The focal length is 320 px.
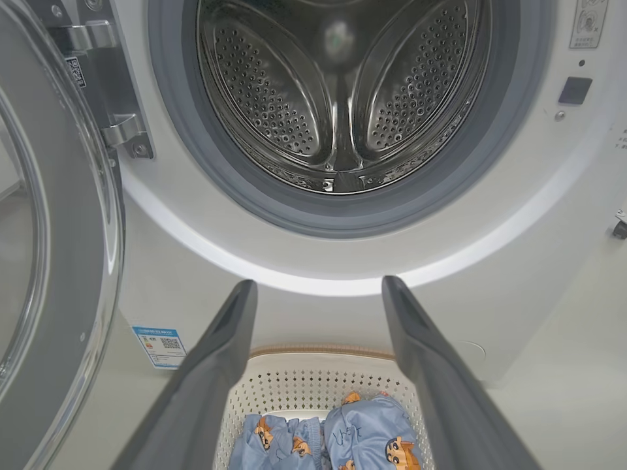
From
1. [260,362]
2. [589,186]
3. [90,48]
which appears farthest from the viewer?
[260,362]

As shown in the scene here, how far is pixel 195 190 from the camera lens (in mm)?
353

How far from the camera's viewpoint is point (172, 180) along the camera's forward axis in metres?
0.346

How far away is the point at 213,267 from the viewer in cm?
38.7

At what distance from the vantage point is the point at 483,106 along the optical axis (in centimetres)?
30.2

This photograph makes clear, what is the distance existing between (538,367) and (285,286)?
19.99 inches

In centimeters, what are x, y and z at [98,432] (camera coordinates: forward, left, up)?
(46.1, 32.6, -30.0)

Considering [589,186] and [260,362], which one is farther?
[260,362]

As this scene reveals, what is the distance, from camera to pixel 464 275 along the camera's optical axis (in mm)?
378

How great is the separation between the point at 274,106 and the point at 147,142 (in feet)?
1.046

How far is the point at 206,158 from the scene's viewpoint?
0.330 meters

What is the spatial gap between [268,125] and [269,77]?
78 millimetres

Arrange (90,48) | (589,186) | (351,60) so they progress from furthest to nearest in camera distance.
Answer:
(351,60) > (589,186) > (90,48)

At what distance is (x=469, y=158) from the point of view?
322mm

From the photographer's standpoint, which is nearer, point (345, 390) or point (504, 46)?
point (504, 46)

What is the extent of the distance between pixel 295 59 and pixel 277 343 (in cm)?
46.8

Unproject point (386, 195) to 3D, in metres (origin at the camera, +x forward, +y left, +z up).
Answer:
(0.368, -0.082, 0.044)

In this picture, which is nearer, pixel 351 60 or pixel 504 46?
pixel 504 46

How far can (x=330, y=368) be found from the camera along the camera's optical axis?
0.447 metres

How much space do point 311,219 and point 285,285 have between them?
94 millimetres

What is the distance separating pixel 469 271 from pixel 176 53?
0.373 metres

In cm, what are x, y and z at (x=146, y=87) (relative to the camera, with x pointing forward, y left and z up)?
(29.8, 15.3, 13.6)

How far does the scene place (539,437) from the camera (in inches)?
18.44
